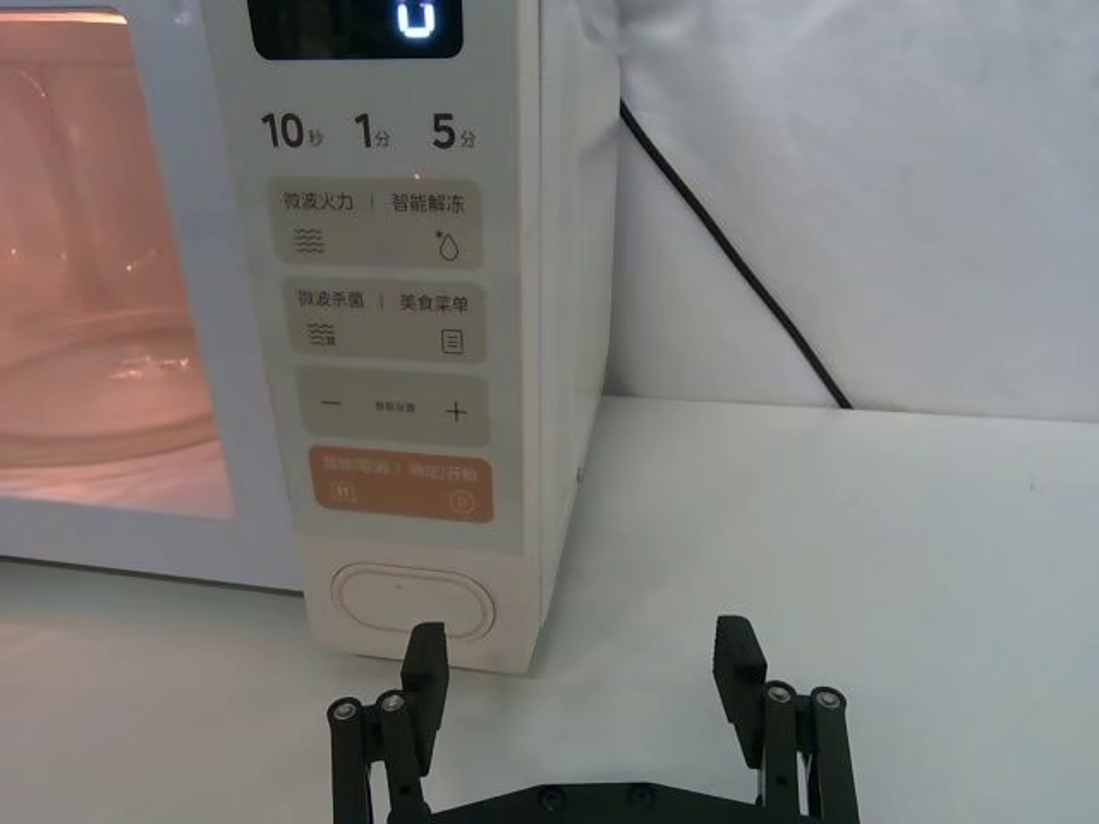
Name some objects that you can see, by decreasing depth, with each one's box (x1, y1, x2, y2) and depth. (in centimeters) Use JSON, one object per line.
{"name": "black power cord", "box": [620, 101, 853, 410], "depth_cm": 42.4}
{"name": "white microwave oven", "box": [0, 0, 620, 671], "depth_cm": 18.8}

